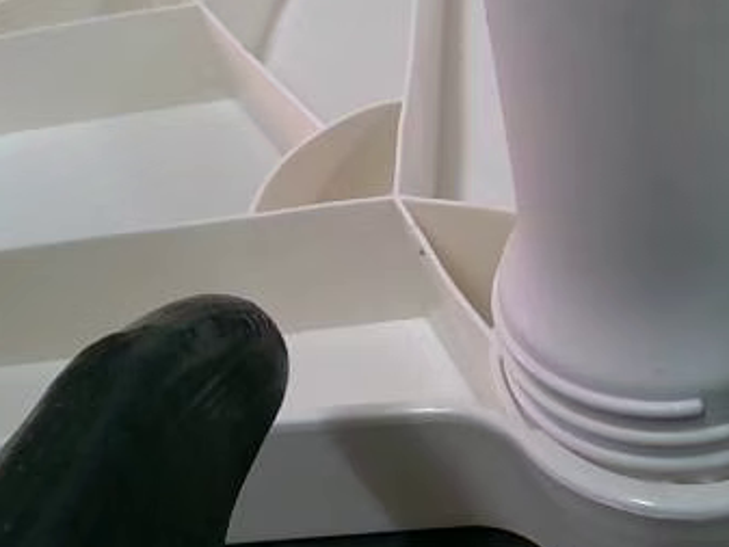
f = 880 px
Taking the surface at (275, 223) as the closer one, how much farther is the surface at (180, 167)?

Approx. 0.079 m.

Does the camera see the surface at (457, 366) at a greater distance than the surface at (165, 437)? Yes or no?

Yes.

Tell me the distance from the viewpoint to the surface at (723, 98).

Approx. 0.078 m.

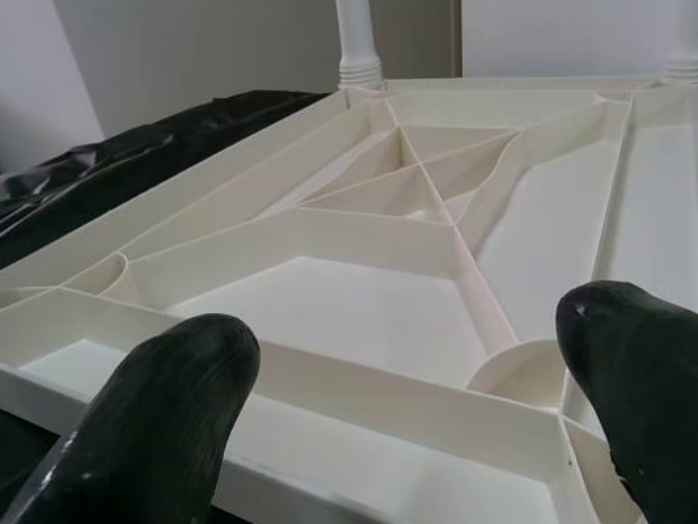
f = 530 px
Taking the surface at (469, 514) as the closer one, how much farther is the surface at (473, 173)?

Approx. 0.174 m.

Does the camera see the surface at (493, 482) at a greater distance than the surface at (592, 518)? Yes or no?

Yes.

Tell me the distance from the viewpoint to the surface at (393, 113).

Approx. 0.431 m.

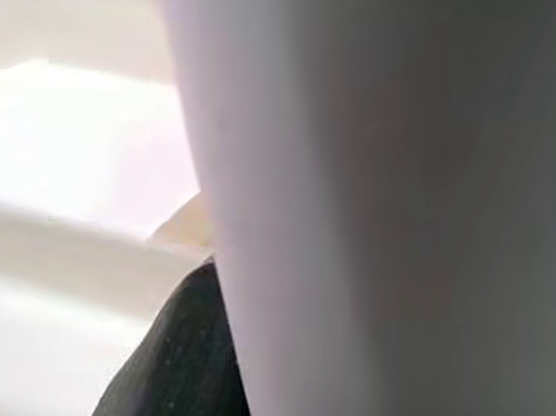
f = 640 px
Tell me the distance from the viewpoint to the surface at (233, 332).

Approx. 0.061 m.

